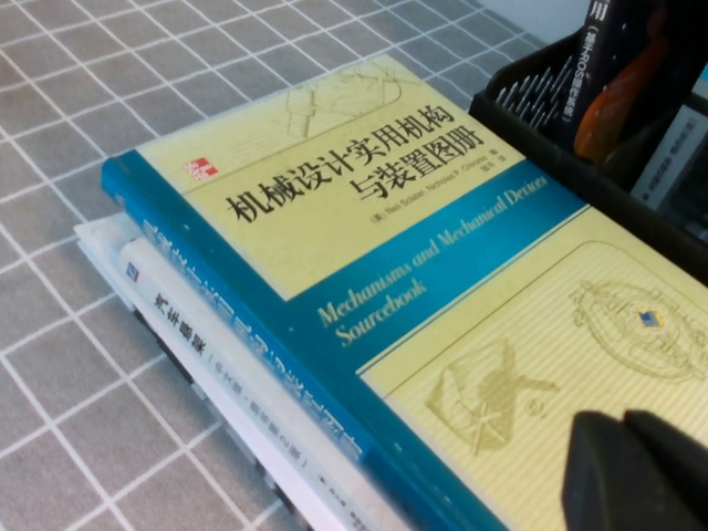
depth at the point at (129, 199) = 31.7 cm
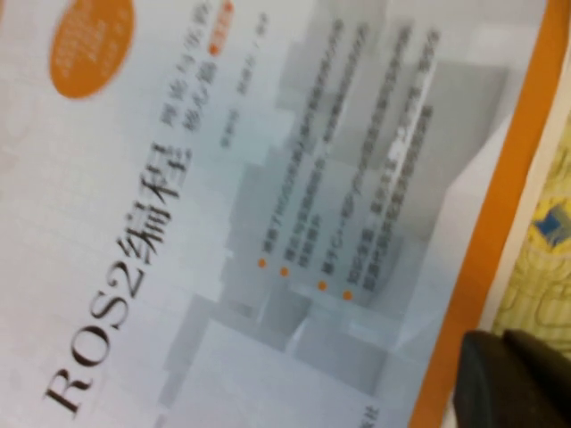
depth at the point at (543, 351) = 10.3 cm
